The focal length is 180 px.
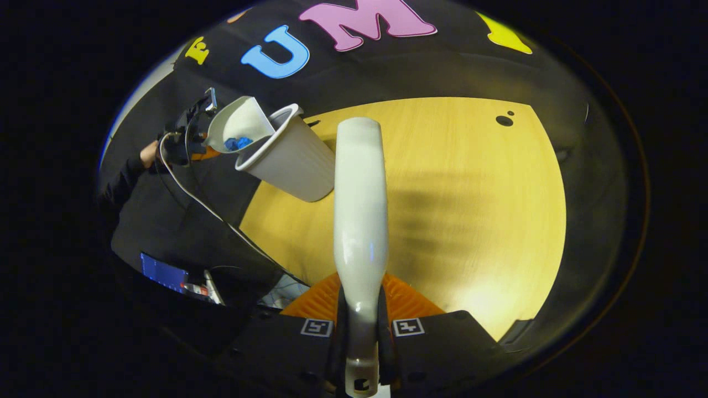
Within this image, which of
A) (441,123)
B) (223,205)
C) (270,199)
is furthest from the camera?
(223,205)

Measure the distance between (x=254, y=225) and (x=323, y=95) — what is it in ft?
2.40

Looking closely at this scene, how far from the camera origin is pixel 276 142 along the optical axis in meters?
0.31

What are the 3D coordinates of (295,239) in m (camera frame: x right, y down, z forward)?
(-0.187, 0.128, 0.523)

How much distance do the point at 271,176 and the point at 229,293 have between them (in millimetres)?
1314

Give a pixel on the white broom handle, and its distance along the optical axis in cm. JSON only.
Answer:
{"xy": [359, 221], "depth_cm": 10.0}

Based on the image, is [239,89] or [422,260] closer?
[422,260]

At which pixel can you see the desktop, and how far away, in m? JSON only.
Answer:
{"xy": [469, 209], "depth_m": 0.304}

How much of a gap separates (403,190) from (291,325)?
14.95 inches

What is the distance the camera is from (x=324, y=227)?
480 millimetres

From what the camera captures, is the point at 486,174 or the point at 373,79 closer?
the point at 486,174

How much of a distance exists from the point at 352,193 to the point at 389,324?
0.280ft

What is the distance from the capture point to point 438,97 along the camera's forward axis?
47.5cm

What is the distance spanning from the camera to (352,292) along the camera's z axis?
95mm

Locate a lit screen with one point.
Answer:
(162, 273)

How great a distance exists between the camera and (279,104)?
737 mm

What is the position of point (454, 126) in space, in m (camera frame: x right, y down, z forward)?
(0.275, -0.243, 0.390)

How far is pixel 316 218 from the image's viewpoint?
51.0 cm

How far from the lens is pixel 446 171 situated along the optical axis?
36.0 centimetres

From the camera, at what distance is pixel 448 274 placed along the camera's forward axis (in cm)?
27.4

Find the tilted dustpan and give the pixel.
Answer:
[235, 124]
